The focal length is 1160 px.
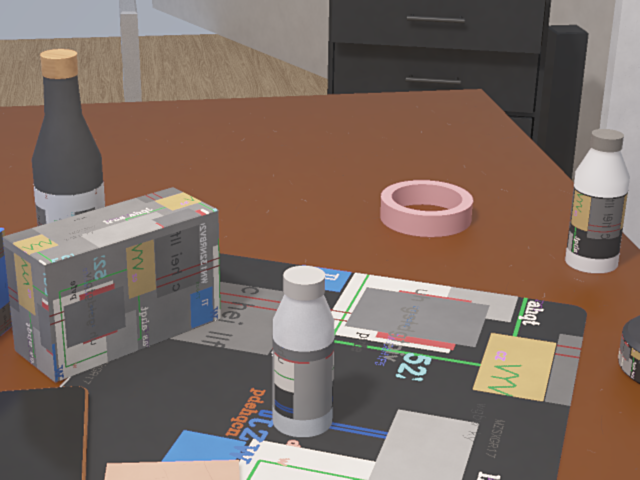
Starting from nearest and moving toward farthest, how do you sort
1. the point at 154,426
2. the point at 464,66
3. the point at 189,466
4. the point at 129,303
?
the point at 189,466 < the point at 154,426 < the point at 129,303 < the point at 464,66

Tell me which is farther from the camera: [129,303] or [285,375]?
[129,303]

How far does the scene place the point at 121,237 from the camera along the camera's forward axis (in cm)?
93.5

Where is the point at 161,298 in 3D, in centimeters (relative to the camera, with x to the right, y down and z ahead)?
(-13.4, 4.9, 97.9)

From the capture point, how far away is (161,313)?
0.985m

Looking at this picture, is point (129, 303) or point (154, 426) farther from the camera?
point (129, 303)

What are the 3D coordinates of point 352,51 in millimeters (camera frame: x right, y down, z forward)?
(80, -464, 2858)

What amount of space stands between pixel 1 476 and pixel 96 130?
0.751 meters

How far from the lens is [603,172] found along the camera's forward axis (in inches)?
43.23

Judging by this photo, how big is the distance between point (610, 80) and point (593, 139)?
140.8 cm

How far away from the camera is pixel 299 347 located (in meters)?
0.838

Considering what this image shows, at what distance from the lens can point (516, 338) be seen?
3.321 ft

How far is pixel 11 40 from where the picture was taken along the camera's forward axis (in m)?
5.310

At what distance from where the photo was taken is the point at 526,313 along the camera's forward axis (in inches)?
41.52

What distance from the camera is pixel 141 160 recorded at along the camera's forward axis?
54.90 inches

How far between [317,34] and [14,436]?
4.111 m

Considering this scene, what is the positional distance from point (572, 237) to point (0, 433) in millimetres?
579

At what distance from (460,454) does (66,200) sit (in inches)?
15.75

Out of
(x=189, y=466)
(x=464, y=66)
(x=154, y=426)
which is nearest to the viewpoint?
(x=189, y=466)

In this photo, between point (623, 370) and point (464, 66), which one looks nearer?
point (623, 370)

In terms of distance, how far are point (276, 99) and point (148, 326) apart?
698mm

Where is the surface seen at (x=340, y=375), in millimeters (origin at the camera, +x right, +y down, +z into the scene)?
(17, 111, 951)

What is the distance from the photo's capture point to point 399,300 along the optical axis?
107.3cm
